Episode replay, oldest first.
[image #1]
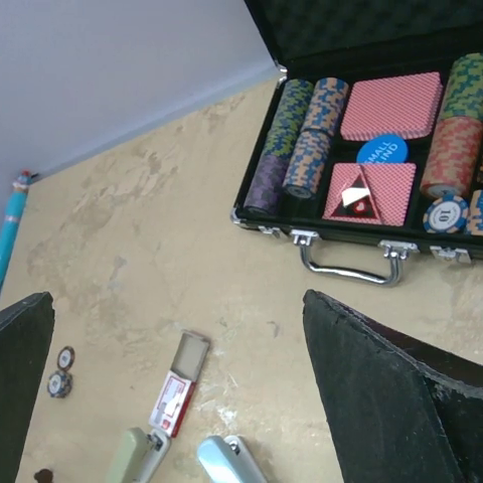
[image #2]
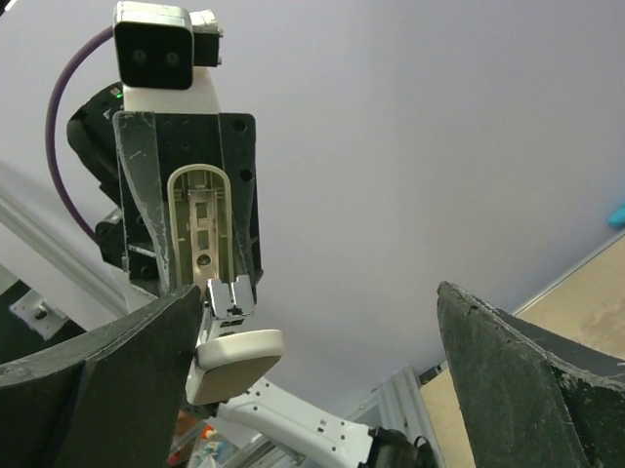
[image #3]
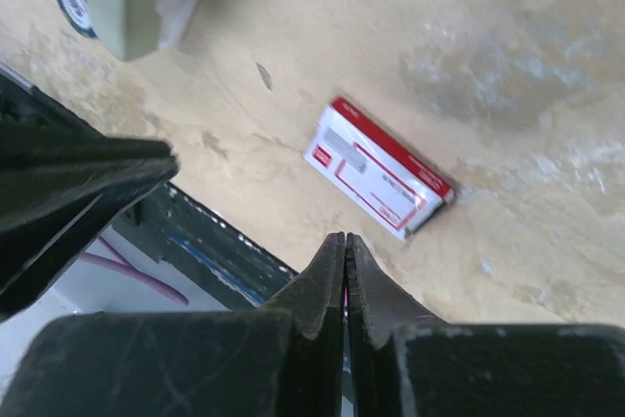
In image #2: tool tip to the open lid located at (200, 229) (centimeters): 8.0
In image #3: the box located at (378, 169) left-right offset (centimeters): 1.6 right
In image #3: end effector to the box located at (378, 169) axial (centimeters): 5.9
